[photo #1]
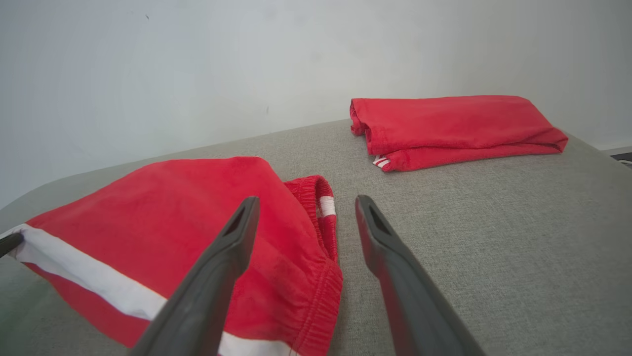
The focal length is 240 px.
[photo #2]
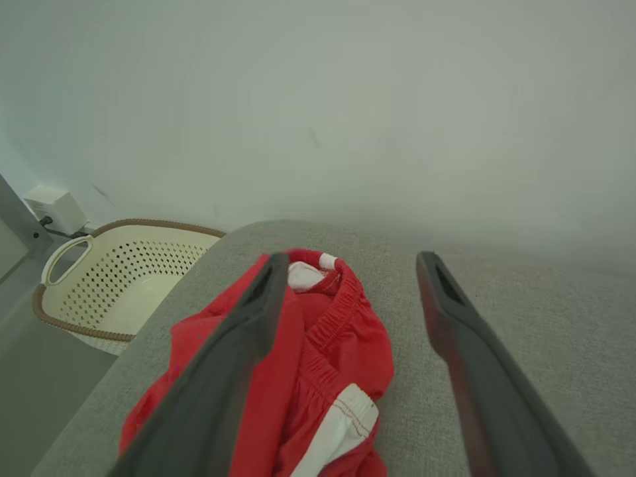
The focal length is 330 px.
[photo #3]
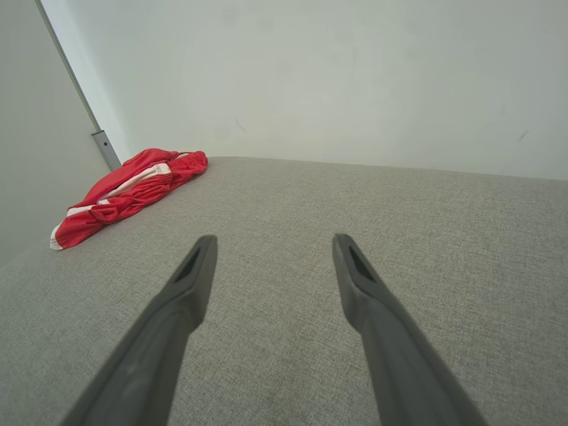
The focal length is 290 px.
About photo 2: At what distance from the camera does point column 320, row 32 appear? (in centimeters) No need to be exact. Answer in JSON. {"value_cm": 31}
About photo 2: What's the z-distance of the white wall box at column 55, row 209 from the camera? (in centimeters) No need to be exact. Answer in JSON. {"value_cm": 59}
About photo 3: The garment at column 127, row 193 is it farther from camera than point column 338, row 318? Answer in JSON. {"value": true}
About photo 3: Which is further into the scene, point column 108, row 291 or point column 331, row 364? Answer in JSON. {"value": "point column 108, row 291"}
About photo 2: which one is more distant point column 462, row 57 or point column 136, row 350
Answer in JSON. {"value": "point column 462, row 57"}
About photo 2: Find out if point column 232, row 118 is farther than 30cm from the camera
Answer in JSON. {"value": true}
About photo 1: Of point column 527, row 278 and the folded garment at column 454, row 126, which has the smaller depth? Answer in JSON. {"value": "point column 527, row 278"}
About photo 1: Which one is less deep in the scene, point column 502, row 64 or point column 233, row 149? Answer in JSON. {"value": "point column 233, row 149"}
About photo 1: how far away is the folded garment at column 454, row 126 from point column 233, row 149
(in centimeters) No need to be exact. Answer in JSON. {"value_cm": 32}
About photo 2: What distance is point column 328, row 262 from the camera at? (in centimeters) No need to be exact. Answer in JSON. {"value_cm": 21}
